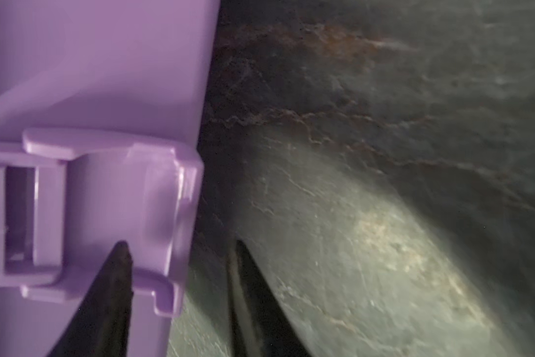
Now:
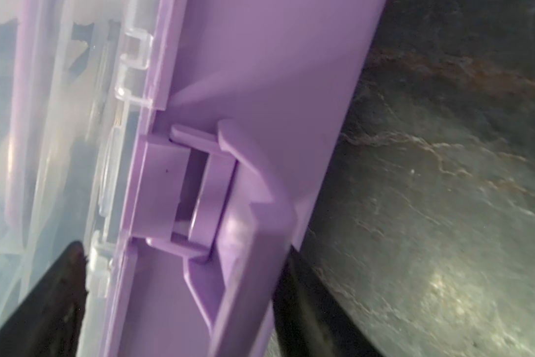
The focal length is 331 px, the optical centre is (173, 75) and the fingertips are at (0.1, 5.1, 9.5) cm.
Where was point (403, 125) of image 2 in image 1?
[279, 100]
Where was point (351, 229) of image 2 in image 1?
[248, 211]
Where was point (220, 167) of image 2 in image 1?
[50, 179]
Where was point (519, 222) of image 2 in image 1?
[372, 182]
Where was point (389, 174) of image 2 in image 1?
[272, 151]
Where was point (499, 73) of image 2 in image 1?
[345, 36]
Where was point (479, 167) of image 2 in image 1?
[338, 133]
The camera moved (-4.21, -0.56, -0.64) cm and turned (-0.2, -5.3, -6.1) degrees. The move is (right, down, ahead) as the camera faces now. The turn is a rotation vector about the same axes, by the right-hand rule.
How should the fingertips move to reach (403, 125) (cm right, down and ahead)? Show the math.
In image 1: (279, 100)
Lens distortion: small
With the camera's turn undone = (279, 100) rotated by (0.2, 5.3, 6.1) degrees = (310, 113)
Parallax in x = 310 - 403 = -93 px
Pixels from centre = 310 - 173 = 137 px
Depth = (focal length * move right - pixels from centre * move ahead) / parallax = (331 * (-4.21) - 137 * (-0.64)) / (-93) = (-1393.51 - (-87.68)) / (-93) = -1305.83 / (-93) = 14.0 cm
Right of the camera = (x - centre x) * depth / focal length = (403 - 173) * 14.0 / 331 = 9.7 cm
Down from the camera = (y - centre y) * depth / focal length = (125 - 75) * 14.0 / 331 = 2.1 cm
From the fingertips = (right, down, depth) - fingertips = (9.7, 2.1, 14.0) - (0.1, 5.1, 9.5) = (9.6, -3.0, 4.5) cm
Between the fingers? no
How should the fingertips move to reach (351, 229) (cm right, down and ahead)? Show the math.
In image 1: (248, 211)
Lens distortion: small
With the camera's turn undone = (248, 211) rotated by (0.2, 5.3, 6.1) degrees = (265, 222)
Parallax in x = 265 - 351 = -86 px
Pixels from centre = 265 - 173 = 92 px
Depth = (focal length * move right - pixels from centre * move ahead) / parallax = (331 * (-4.21) - 92 * (-0.64)) / (-86) = (-1393.51 - (-58.88)) / (-86) = -1334.63 / (-86) = 15.5 cm
Right of the camera: about 8.3 cm
Down from the camera: about 6.7 cm
From the fingertips = (right, down, depth) - fingertips = (8.3, 6.7, 15.5) - (0.1, 5.1, 9.5) = (8.2, 1.6, 6.0) cm
Between the fingers? no
